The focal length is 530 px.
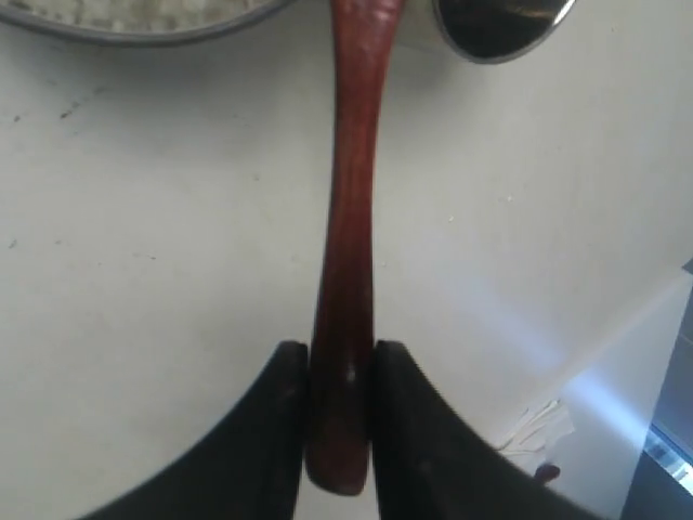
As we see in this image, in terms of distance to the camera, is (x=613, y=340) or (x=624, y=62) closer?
(x=624, y=62)

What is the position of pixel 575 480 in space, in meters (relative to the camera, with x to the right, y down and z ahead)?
(0.375, 0.396, 0.880)

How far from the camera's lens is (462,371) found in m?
0.457

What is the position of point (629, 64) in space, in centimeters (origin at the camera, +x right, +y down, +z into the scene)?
(18.1, -11.1, 34.4)

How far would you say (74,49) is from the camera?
174 mm

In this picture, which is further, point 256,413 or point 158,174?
point 158,174

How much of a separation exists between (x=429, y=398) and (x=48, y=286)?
0.588 feet

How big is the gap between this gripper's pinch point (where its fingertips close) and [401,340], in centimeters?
26.6

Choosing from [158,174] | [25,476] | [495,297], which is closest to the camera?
[158,174]

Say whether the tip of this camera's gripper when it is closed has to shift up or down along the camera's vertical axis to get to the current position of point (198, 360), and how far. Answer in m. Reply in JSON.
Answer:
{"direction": "down", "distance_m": 0.033}

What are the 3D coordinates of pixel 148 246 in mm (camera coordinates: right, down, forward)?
(-84, 4, 228)

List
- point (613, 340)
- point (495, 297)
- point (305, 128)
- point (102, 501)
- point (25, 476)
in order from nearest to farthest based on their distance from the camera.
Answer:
point (305, 128), point (25, 476), point (102, 501), point (495, 297), point (613, 340)

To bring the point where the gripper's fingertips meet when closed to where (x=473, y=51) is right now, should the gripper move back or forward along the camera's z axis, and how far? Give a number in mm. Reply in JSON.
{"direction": "forward", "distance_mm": 45}

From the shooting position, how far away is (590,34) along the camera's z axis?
0.307 metres

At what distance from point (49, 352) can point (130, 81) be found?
0.122 m

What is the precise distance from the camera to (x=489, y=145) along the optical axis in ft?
1.031

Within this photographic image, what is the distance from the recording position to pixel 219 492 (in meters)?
0.064

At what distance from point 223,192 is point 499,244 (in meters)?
0.220

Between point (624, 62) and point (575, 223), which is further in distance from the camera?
point (575, 223)

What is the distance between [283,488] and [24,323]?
7.47 inches

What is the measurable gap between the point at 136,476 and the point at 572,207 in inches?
13.55

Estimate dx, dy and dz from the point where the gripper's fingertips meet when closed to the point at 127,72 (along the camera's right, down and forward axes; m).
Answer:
(-0.075, -0.089, 0.066)

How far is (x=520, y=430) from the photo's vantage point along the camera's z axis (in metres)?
0.600

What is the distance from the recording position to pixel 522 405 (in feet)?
1.867

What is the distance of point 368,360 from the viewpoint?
0.109 metres

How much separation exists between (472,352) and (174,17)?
38.5 centimetres

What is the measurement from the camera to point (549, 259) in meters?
0.431
